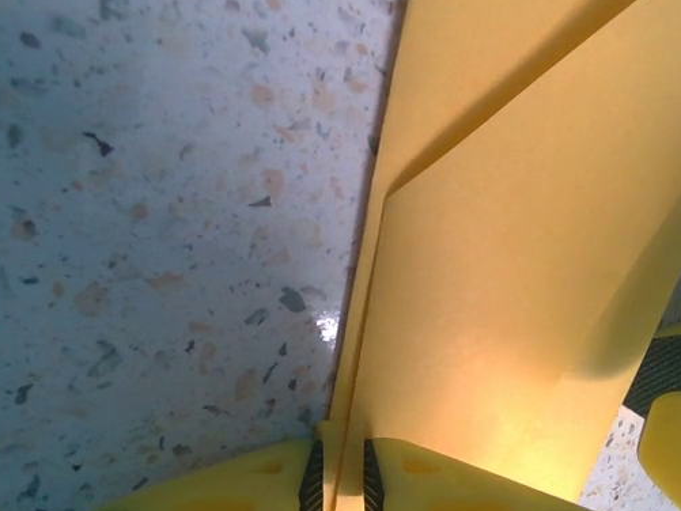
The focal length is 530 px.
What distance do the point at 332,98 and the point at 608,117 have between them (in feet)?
0.195

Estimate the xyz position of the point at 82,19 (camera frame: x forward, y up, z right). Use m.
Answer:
(0.056, 0.025, -0.028)

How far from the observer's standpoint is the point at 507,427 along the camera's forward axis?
0.115m

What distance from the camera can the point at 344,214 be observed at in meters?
0.080

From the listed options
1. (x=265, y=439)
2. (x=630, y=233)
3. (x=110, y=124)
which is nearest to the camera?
(x=110, y=124)

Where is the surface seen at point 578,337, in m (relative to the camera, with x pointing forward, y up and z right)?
(0.118, -0.018, 0.053)

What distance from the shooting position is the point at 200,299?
2.85 inches

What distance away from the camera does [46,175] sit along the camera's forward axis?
59mm

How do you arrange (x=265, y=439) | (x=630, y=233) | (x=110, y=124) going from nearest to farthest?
1. (x=110, y=124)
2. (x=265, y=439)
3. (x=630, y=233)

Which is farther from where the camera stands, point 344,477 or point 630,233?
point 630,233

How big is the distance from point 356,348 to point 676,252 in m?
0.093

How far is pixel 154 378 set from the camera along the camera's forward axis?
73mm

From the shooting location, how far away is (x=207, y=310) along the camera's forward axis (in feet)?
0.241

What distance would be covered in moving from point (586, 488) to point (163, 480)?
124 millimetres

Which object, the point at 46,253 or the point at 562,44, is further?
the point at 562,44

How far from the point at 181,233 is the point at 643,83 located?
92mm

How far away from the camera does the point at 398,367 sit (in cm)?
9.3

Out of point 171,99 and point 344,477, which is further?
point 344,477

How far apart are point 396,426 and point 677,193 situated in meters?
0.086

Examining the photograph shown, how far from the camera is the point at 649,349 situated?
13.2 cm

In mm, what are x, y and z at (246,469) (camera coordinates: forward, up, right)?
(74, -30, -13)

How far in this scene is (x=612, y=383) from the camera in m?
0.133

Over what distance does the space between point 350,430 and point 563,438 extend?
2.61 inches
